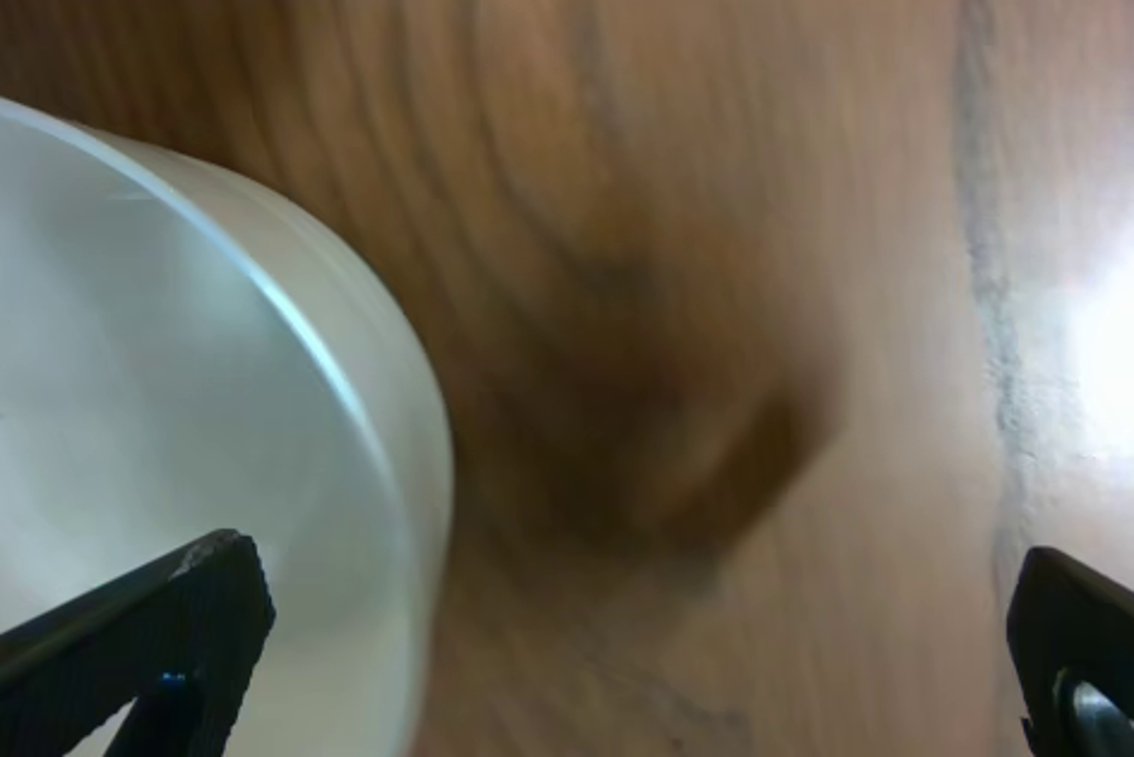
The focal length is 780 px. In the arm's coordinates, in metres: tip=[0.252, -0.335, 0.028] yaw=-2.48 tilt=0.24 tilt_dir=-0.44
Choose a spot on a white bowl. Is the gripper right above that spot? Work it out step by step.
White bowl: at (150, 383)
Where the gripper would land: (652, 479)
Offset right in the picture ≈ -0.088 m
Offset up in the picture ≈ 0.014 m
Picture right, in the arm's axes = (cos(yaw), sin(yaw)) = (cos(-2.48), sin(-2.48)) = (-0.789, -0.614)
Picture up, in the arm's axes = (-sin(yaw), cos(yaw)) = (0.614, -0.789)
Move = offset right × picture right + offset up × picture up = -0.088 × (-0.789, -0.614) + 0.014 × (0.614, -0.789) = (0.078, 0.043) m
New position = tip + move = (0.252, -0.335) + (0.078, 0.043) = (0.330, -0.292) m
Distance to move = √(0.078² + 0.043²) = 0.089 m
Lined up (within 0.02 m)? 0.089 ≥ 0.02, so no
